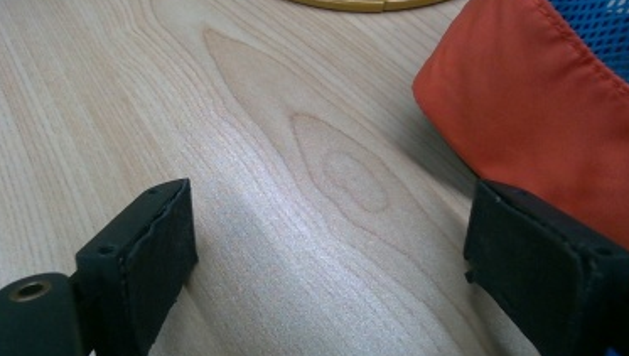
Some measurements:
When the point at (412,2) and the point at (579,97) are compared by distance to the camera, the closer is the point at (579,97).
When the point at (179,83) and the point at (216,299) are compared by distance to the camera, the closer is the point at (216,299).
When the point at (525,231) and the point at (10,245) are compared by distance to the camera, the closer is the point at (525,231).
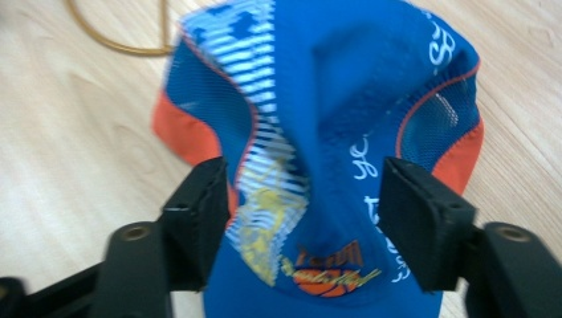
When the point at (241,66) and the point at (39,276) are compared by distance to the camera, the closer is the point at (241,66).
When the point at (263,58) and the point at (41,90) are compared by distance to the camera, the closer is the point at (263,58).
